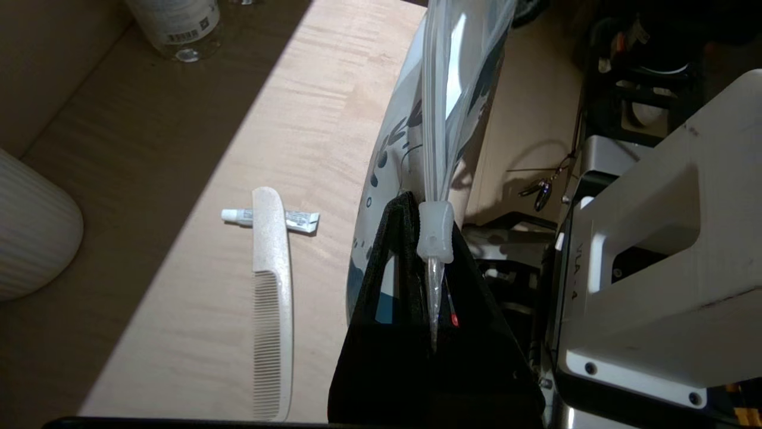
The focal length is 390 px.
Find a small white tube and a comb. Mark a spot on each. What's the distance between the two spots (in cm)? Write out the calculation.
Small white tube: pixel (297, 221), depth ≈ 29.7 cm
Comb: pixel (271, 298), depth ≈ 27.6 cm
Gap across the image ≈ 5.6 cm
Depth gap = 29.7 − 27.6 = 2.1 cm
Total distance = √(gap across the image² + depth gap²) = √(5.6² + 2.1²) = 6.0 cm
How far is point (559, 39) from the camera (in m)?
1.505
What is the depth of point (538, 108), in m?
1.384
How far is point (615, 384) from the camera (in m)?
0.362
